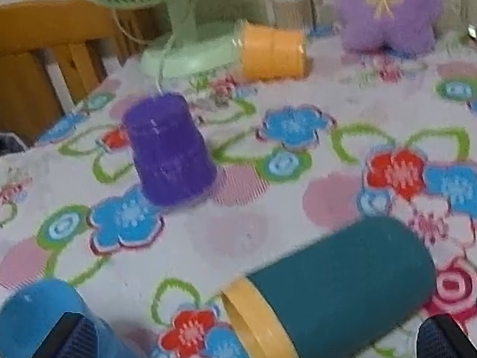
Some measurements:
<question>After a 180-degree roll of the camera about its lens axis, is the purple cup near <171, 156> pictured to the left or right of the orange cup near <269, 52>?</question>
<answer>Right.</answer>
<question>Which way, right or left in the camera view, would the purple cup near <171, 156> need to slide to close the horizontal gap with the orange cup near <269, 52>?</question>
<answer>Right.</answer>
